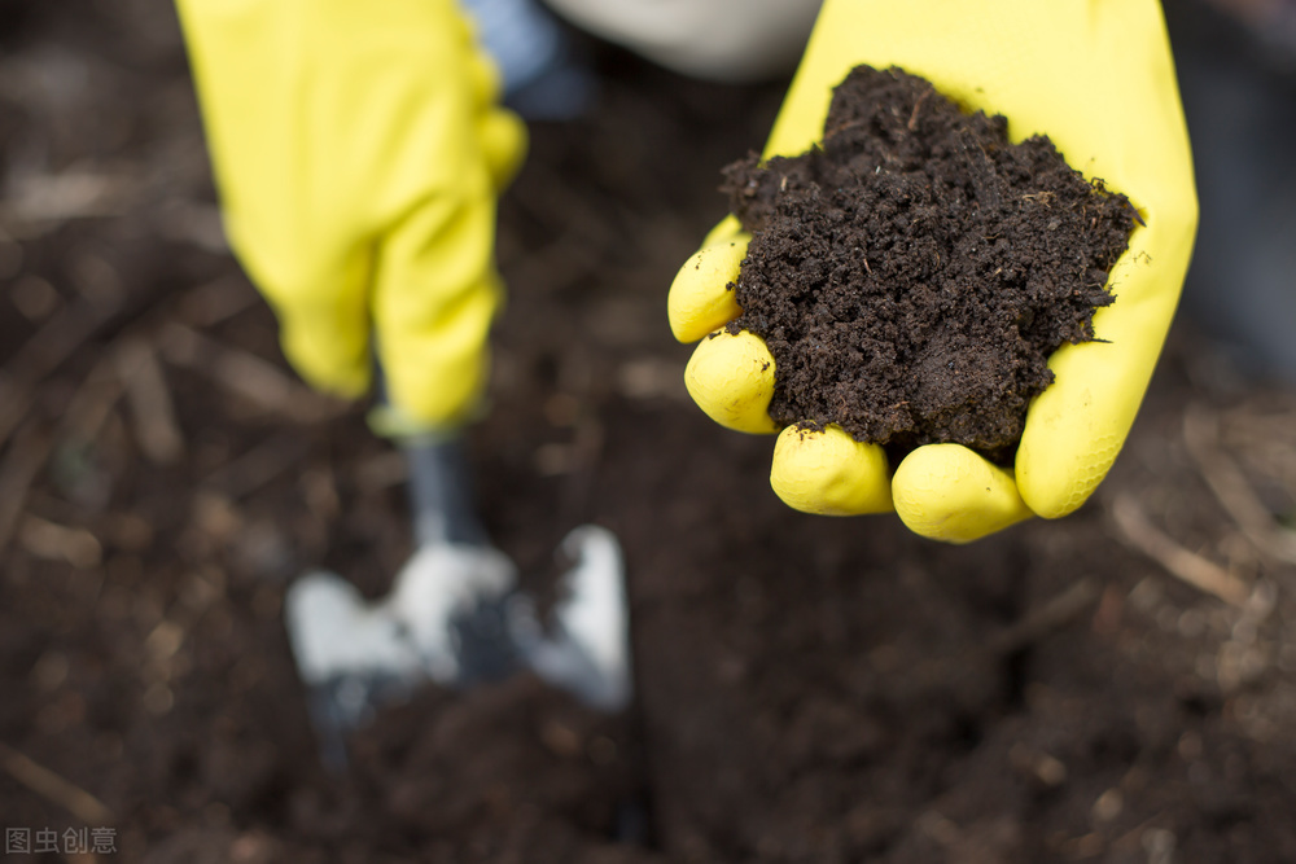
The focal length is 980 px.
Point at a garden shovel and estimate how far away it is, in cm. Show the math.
Pixel: (455, 613)
Edges: (289, 639), (624, 590)
Size in pixels = √((624 − 289)² + (639 − 590)²) = 339 px
Real size ≈ 8.5 cm
Depth = focal length × real size ÷ size in pixels = 980 × 8.5 ÷ 339 = 24.6 cm
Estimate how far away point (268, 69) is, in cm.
20.0
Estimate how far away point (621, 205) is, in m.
0.339
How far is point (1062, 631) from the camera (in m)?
0.226
